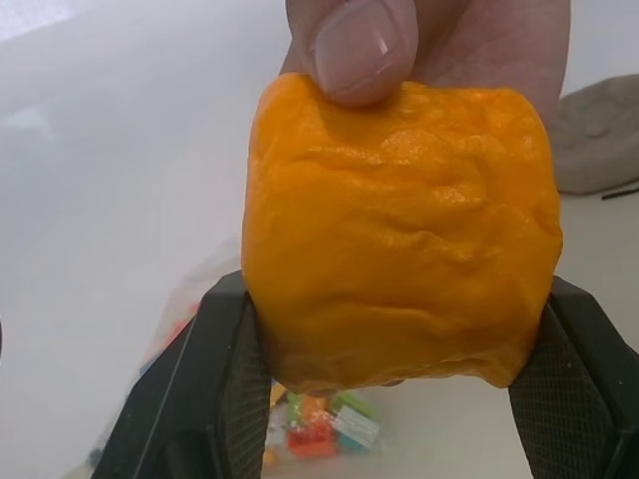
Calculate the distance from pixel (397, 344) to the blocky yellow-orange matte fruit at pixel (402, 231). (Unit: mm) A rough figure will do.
18 mm.
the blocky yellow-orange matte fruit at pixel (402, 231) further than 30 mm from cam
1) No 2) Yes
2) Yes
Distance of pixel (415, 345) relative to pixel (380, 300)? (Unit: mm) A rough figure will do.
10 mm.
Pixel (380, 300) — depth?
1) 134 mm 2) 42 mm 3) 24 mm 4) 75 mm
4) 75 mm
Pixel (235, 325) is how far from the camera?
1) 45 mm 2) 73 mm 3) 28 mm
2) 73 mm
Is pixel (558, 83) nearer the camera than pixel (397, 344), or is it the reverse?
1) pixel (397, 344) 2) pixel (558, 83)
1) pixel (397, 344)
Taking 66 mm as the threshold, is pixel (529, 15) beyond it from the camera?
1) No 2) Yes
2) Yes
